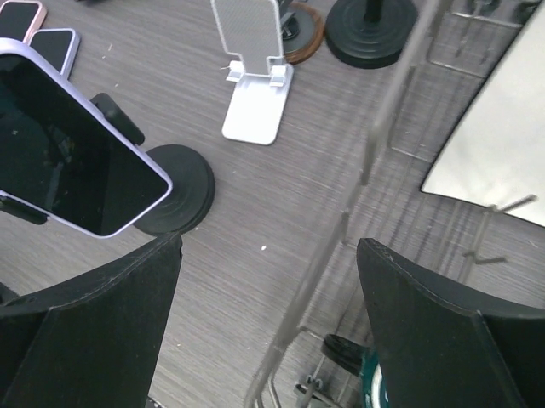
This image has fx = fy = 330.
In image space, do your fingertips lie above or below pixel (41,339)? In the camera image, the fingertips are above pixel (41,339).
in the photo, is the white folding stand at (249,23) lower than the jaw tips No.
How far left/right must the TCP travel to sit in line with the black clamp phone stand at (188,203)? 9.2 cm to the left to line up with the black clamp phone stand at (188,203).
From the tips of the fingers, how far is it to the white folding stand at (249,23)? Close to 25.7 cm.
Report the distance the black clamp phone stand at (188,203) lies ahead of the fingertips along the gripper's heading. 15.5 cm more.
